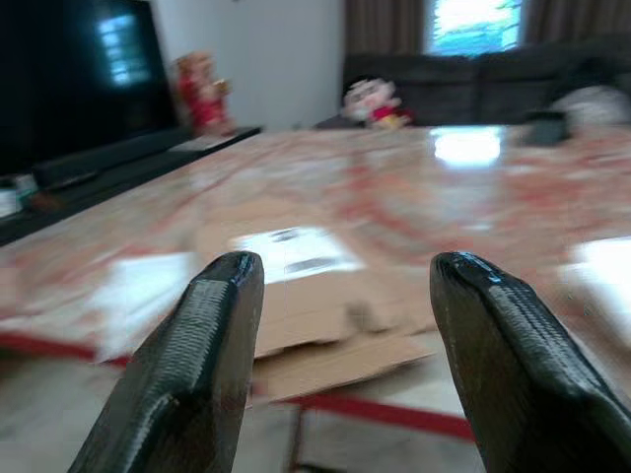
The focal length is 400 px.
true distance the spot at pixel (296, 275) to the spot at pixel (444, 234) = 17.1cm
true distance the spot at pixel (560, 123) to the spot at pixel (229, 333) = 86.8cm
true distance the spot at pixel (202, 168) to the spot at pixel (477, 327) = 78.0cm
the spot at pixel (296, 275) camera distance = 32.8cm
the spot at pixel (229, 333) camera distance = 6.5cm
